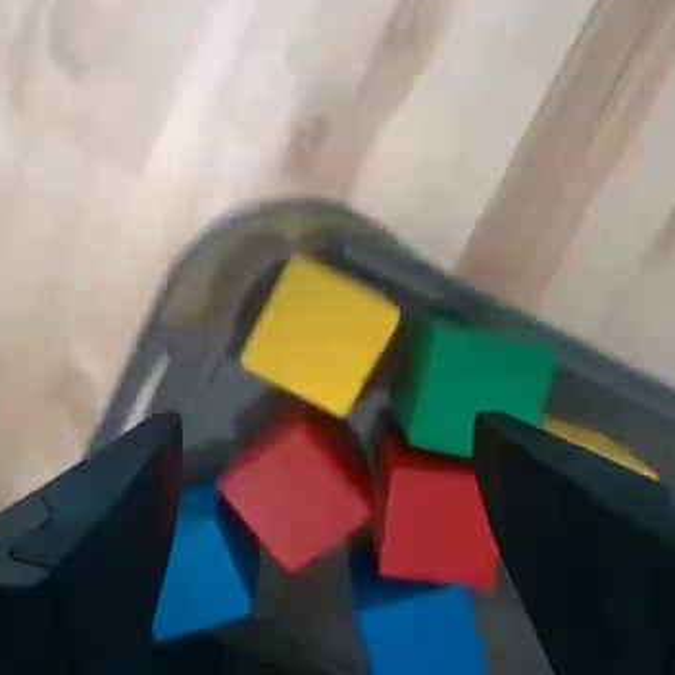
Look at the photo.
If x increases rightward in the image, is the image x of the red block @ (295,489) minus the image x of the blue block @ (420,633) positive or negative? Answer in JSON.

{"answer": "negative"}

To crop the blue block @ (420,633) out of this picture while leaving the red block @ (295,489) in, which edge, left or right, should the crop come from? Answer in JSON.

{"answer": "right"}

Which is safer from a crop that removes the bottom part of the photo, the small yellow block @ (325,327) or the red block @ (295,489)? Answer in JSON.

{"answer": "the small yellow block"}

